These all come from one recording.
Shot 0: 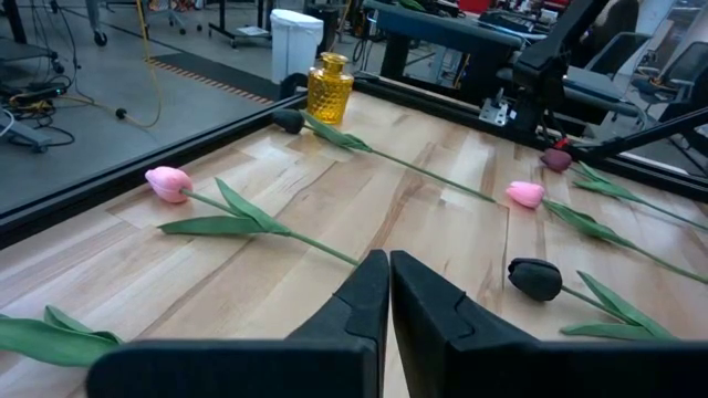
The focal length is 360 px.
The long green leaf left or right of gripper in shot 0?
Left
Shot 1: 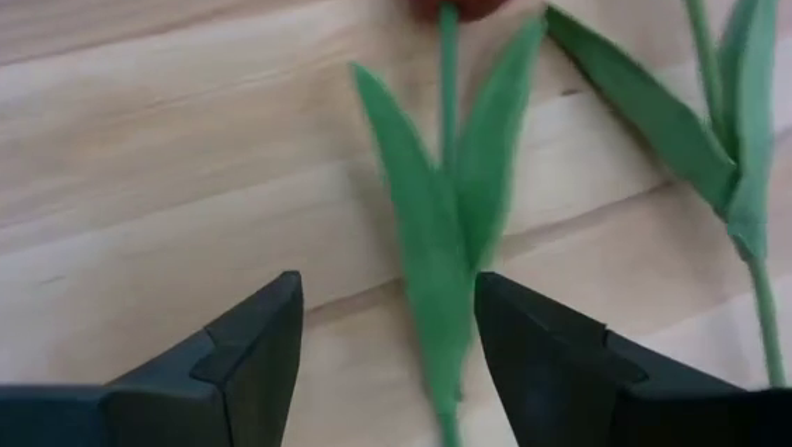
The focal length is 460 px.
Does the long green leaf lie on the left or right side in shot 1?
Right
